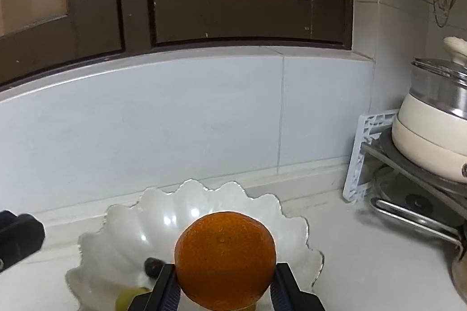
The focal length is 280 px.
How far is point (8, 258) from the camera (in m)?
0.096
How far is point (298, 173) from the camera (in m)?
0.467
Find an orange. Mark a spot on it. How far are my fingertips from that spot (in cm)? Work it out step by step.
Where the fingertips would meet: at (227, 271), depth ≈ 12.9 cm
Orange: at (224, 261), depth ≈ 10.5 cm
Ahead = object depth − fingertip depth = 10.5 − 12.9 = -2.4 cm
Right of the fingertips ≈ -0.1 cm
Down from the fingertips ≈ -1.1 cm
Straight-line distance = √(ahead² + right² + down²) = √((-2.4)² + (-0.1)² + (-1.1)²) = 2.6 cm
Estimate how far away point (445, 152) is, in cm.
26.7
